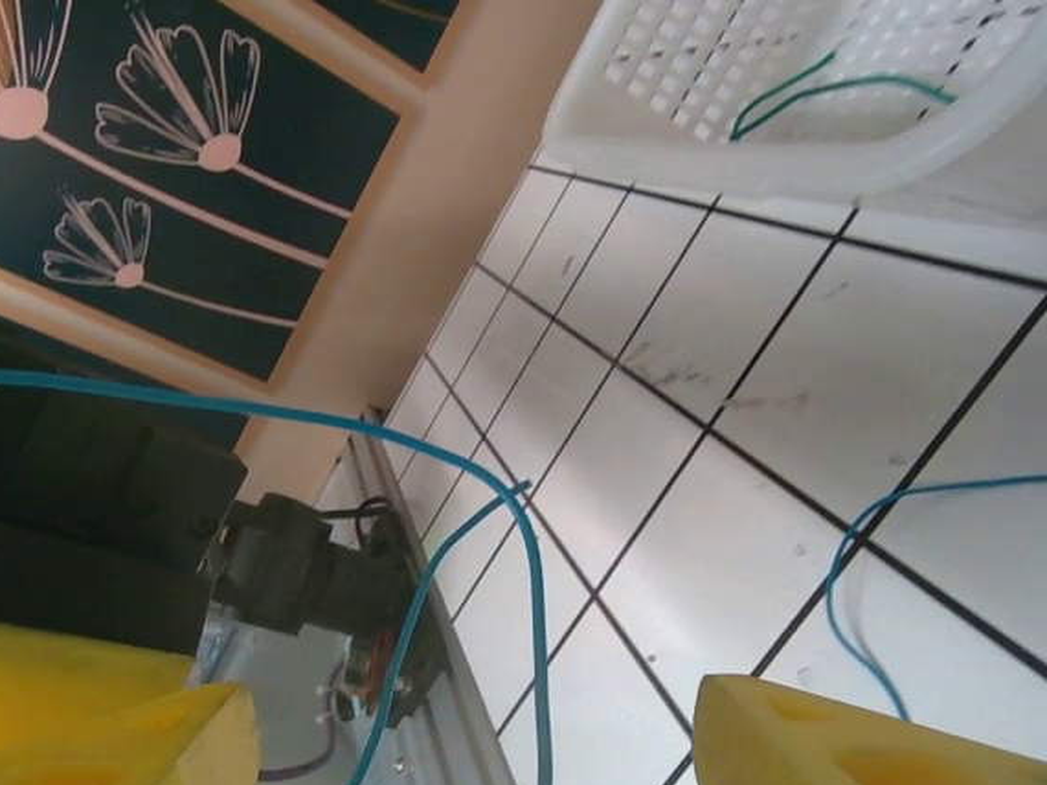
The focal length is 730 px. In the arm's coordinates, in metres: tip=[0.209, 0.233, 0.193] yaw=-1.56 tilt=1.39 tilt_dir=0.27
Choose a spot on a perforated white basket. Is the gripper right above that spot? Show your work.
Perforated white basket: at (682, 109)
Going straight down, the gripper lands: right of the image
Gap right in the image: about 0.027 m, after correcting for the viewing angle (in raw pixels, the point is left of the landing spot)
Gap up in the image: about 0.351 m
Image right, in the arm's axes = (cos(yaw), sin(yaw)) = (cos(-1.56), sin(-1.56)) = (0.011, -1.000)
Image up, in the arm's axes = (-sin(yaw), cos(yaw)) = (1.000, 0.011)
Move = gap right * image right + gap up * image up = 0.027 * (0.011, -1.000) + 0.351 * (1.000, 0.011) = (0.351, -0.023) m
Target = tip + move = (0.209, 0.233) + (0.351, -0.023) = (0.560, 0.210) m
Distance to move = sqrt(0.351^2 + (-0.023)^2) = 0.352 m
Lined up (within 0.02 m)? 0.352 >= 0.02, so no
